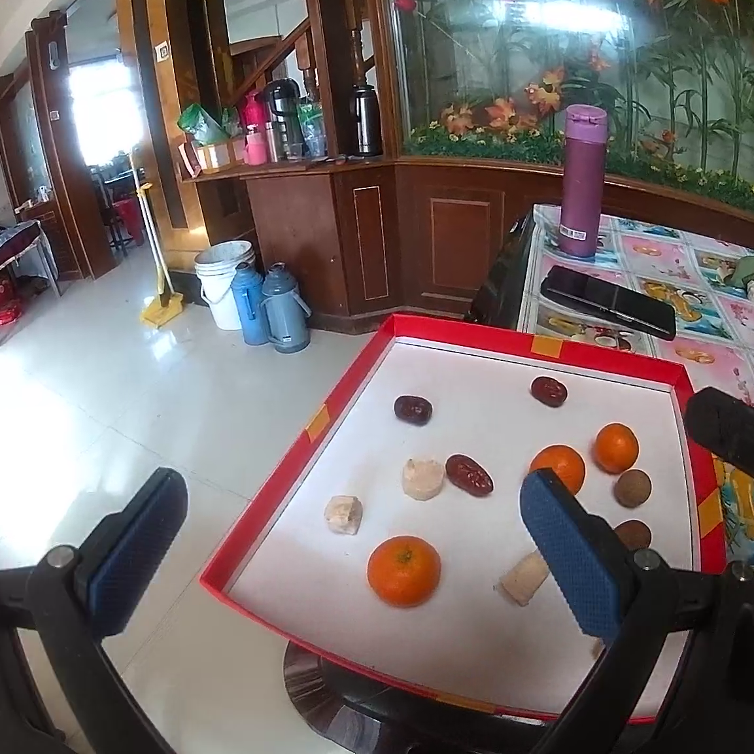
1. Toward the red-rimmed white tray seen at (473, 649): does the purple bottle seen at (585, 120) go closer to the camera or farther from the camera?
closer
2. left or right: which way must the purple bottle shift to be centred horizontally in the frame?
left
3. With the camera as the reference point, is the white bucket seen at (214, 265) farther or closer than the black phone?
farther
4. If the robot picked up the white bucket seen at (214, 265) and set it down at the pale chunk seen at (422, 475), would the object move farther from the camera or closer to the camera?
closer
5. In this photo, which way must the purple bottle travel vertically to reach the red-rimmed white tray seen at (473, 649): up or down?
down
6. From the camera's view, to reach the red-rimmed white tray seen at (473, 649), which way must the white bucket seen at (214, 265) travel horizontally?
right
